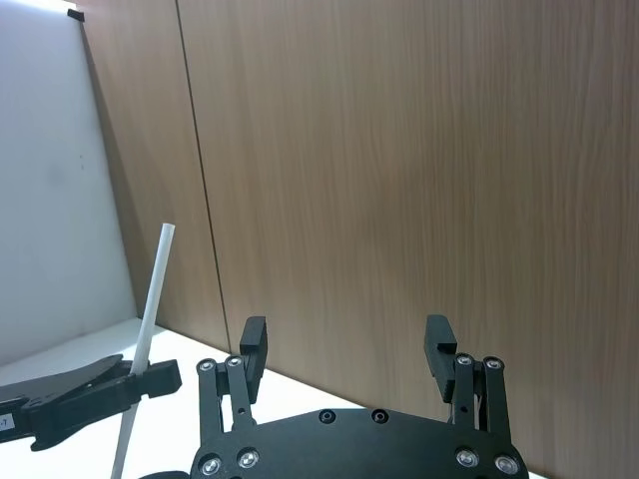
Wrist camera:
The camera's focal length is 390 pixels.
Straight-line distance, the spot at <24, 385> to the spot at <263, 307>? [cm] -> 37.7 centimeters
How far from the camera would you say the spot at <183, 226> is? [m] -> 0.723 meters
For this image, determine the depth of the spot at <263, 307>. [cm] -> 62.8 centimeters
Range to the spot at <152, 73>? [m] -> 0.676 meters
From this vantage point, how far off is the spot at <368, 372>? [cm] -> 51.5 centimeters
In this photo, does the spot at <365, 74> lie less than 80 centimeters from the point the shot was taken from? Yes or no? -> yes
